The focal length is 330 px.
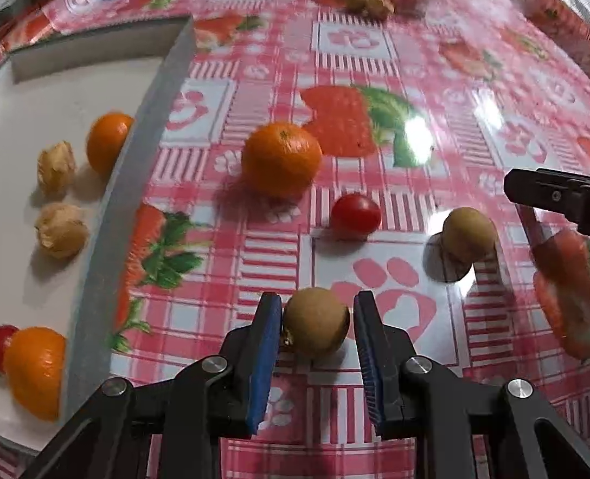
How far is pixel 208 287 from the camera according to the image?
144 millimetres

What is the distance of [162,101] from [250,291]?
0.13m

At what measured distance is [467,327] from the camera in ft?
0.45

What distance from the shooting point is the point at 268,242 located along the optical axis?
157 millimetres

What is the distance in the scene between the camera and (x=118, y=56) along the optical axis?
0.755 ft

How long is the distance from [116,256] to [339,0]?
37.2 cm

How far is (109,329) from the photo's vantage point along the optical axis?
0.12m

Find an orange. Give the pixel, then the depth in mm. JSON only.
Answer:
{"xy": [281, 160], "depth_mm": 146}

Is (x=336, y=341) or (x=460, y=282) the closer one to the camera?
(x=336, y=341)

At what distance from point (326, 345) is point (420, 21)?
0.37 metres

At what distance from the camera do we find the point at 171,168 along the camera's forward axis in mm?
177

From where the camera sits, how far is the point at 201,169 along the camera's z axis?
17.8cm

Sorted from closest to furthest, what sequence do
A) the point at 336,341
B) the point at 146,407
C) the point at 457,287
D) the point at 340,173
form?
1. the point at 146,407
2. the point at 336,341
3. the point at 457,287
4. the point at 340,173

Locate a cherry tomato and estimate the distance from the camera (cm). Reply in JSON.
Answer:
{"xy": [356, 215], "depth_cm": 14.7}

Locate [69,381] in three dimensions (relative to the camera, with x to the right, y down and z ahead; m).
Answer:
(-0.076, 0.049, 0.086)

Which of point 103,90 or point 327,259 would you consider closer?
point 327,259

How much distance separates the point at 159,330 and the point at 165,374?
19mm

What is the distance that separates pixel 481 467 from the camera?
0.314ft

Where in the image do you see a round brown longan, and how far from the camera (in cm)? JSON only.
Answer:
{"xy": [316, 321], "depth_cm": 11.3}

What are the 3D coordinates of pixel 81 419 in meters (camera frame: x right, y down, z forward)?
(-0.047, 0.040, 0.054)
